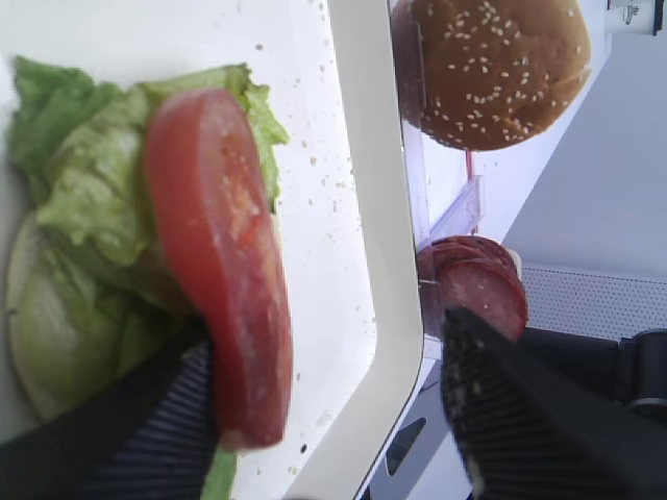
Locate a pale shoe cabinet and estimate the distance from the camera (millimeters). I can't find the pale shoe cabinet in this picture.
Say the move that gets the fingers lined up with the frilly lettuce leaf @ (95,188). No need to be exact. Correction is 48 mm to the left and 41 mm up.
